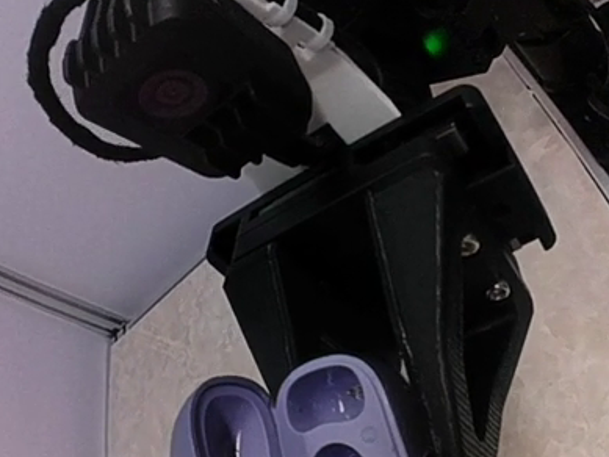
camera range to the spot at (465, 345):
5.7 in
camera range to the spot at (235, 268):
6.4 in
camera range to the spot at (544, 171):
15.7 in
